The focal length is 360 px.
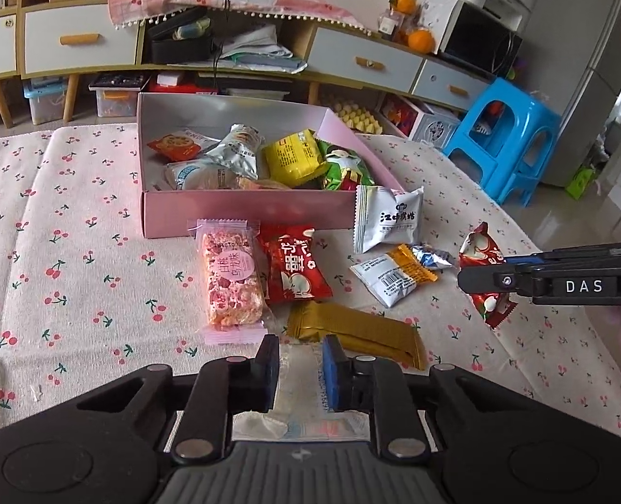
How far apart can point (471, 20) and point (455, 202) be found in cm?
114.4

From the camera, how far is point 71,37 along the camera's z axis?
721mm

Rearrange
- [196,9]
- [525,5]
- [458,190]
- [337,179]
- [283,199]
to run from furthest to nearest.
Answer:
1. [525,5]
2. [196,9]
3. [458,190]
4. [337,179]
5. [283,199]

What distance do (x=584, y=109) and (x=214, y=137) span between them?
2070 millimetres

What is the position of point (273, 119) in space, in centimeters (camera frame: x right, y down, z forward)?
(-4.8, -17.4, 44.8)

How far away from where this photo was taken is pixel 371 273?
0.308m

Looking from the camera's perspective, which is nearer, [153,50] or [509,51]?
[153,50]

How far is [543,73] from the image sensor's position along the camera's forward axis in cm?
138.5

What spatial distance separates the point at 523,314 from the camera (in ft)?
1.128

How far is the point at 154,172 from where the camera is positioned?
32.7 centimetres

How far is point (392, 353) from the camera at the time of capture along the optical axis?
0.815 feet

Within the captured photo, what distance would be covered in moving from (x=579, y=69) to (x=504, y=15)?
1.956 ft

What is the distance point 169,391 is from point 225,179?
0.256 metres

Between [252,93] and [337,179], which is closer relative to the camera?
[337,179]

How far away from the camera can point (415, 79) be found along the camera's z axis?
129.2cm

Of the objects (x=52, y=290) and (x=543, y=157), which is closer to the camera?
(x=52, y=290)

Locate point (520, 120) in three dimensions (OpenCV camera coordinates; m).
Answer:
(0.816, -0.511, 1.157)

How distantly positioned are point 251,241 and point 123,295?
0.332ft

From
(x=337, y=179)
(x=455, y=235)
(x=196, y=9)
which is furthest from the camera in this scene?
(x=196, y=9)

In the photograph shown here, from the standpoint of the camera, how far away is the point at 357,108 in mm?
1483

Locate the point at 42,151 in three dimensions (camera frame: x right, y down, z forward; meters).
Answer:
(-0.293, -0.112, 0.304)

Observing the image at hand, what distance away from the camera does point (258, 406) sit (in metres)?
0.099

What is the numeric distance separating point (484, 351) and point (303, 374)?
175 mm
